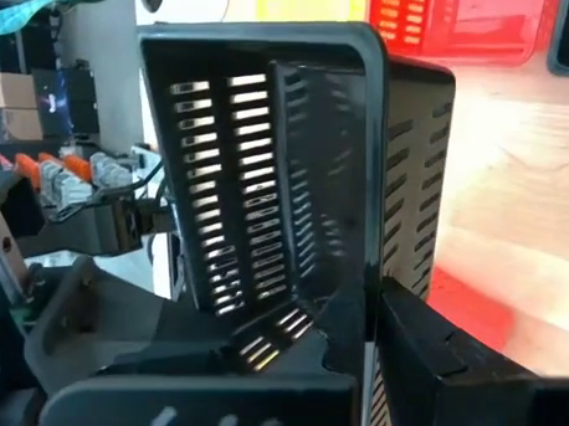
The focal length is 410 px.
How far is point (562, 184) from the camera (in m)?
0.248
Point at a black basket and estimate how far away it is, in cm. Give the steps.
Pixel: (303, 122)
Opposite edges: (173, 197), (439, 197)
Size in pixels = 439 - 173 = 266 px
Real size: about 10.8 cm
Distance from the camera = focal length * real size / size in pixels = 410 * 10.8 / 266 = 16.6 cm
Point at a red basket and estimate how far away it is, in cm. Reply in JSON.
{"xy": [452, 31], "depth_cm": 27.3}
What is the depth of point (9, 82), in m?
2.941
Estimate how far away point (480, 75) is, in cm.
27.1
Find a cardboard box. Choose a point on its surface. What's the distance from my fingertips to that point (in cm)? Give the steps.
Where the fingertips would meet: at (367, 294), depth: about 10.9 cm
Cardboard box: at (5, 90), depth: about 294.3 cm
Forward = object depth - fingertip depth = 294.3 - 10.9 = 283.4 cm
Right of the fingertips: about -238.3 cm
Down from the fingertips: about -101.6 cm
Distance = sqrt(forward^2 + right^2 + down^2) = sqrt(283.4^2 + (-238.3)^2 + (-101.6)^2) = 384.0 cm
